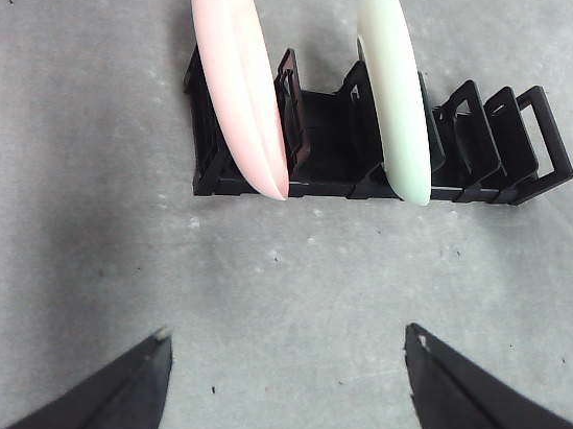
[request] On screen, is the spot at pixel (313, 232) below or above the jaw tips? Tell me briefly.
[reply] The spot at pixel (313, 232) appears above the jaw tips in the image.
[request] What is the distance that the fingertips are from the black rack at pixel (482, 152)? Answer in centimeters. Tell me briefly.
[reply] Looks like 44.1 centimetres.
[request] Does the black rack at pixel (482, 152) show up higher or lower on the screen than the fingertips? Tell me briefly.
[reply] The black rack at pixel (482, 152) is higher in the photo.
